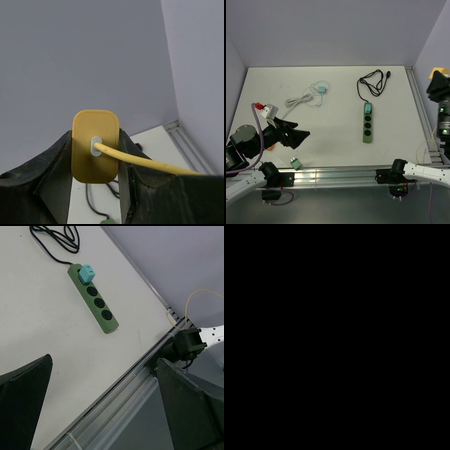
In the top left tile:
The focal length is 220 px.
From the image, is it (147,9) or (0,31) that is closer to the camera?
(0,31)

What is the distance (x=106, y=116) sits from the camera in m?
0.13

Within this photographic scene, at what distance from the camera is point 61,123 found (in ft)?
2.68

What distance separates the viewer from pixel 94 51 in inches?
27.10

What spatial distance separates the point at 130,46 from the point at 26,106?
41.0 cm

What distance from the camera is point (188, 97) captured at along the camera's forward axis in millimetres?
735

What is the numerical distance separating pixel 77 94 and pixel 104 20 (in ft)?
0.87

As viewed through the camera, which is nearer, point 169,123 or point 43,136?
point 43,136

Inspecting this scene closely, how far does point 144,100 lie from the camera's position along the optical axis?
83.5cm

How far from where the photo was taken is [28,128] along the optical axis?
31.55 inches

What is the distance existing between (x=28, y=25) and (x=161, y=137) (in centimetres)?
60.9

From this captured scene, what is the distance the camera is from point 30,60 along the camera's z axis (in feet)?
2.17

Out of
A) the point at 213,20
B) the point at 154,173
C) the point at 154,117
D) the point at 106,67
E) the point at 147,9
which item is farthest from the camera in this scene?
the point at 154,117

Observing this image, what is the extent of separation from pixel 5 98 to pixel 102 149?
2.316 ft

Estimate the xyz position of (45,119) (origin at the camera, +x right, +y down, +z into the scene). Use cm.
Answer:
(-24.6, 2.9, 79.6)

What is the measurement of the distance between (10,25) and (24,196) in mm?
659

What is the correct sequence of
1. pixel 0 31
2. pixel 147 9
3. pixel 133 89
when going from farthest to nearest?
1. pixel 133 89
2. pixel 147 9
3. pixel 0 31

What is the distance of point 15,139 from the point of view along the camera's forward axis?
81.9 cm

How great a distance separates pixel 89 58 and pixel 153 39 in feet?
0.71

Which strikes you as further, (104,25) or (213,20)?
(104,25)

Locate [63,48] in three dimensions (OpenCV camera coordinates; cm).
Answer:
(-15.1, -19.5, 66.3)

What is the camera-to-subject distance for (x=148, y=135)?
2.908 feet

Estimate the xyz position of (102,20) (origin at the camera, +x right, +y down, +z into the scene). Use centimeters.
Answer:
(-3.0, -27.2, 63.8)
